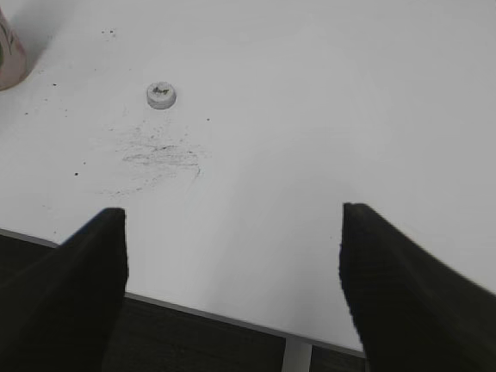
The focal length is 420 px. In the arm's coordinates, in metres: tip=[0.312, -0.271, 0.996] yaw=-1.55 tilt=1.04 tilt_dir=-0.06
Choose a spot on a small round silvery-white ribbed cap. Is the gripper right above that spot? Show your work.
Small round silvery-white ribbed cap: at (162, 94)
Where the gripper would land: (192, 365)
Offset right in the image ≈ -0.043 m
Offset up in the image ≈ 0.255 m
Image right, in the arm's axes = (cos(yaw), sin(yaw)) = (cos(-1.55), sin(-1.55)) = (0.021, -1.000)
Image up, in the arm's axes = (-sin(yaw), cos(yaw)) = (1.000, 0.021)
Move = offset right · image right + offset up · image up = -0.043 · (0.021, -1.000) + 0.255 · (1.000, 0.021) = (0.254, 0.048) m
New position = tip + move = (0.312, -0.271) + (0.254, 0.048) = (0.566, -0.223) m
Length of the move = √(0.254² + 0.048²) = 0.258 m
Lined up (within 0.02 m)? 0.258 ≥ 0.02, so no
